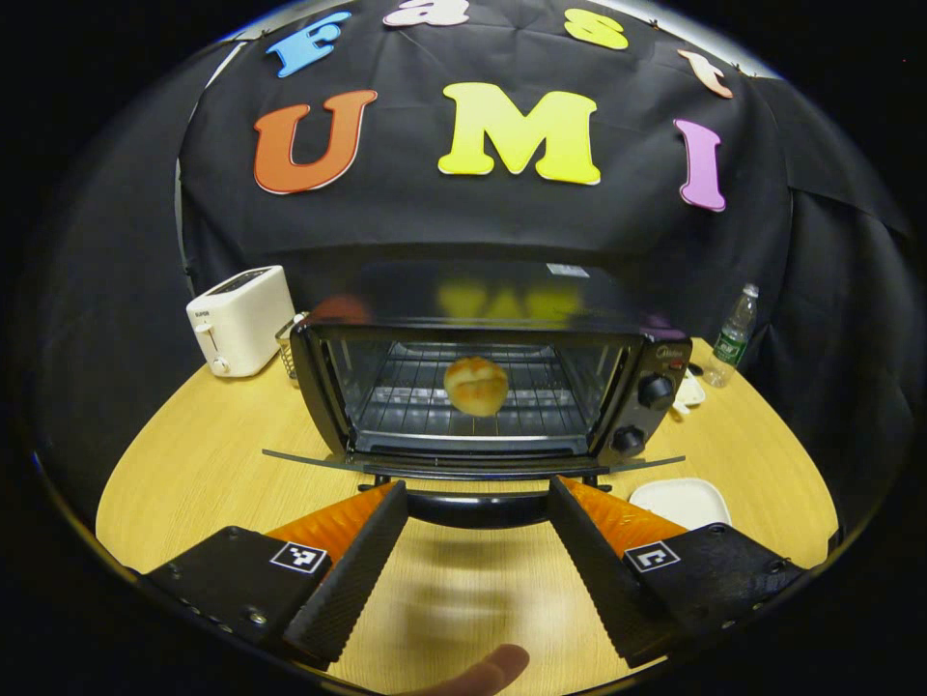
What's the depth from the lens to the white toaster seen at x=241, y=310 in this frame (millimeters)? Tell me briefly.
355 millimeters or so.
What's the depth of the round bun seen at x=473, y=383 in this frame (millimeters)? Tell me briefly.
295 millimeters or so.
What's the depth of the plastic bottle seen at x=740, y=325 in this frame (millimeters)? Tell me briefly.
364 millimeters or so.
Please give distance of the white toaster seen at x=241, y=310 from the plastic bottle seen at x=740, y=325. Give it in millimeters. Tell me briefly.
Looks like 774 millimeters.
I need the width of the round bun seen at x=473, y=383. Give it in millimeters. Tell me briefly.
Around 64 millimeters across.
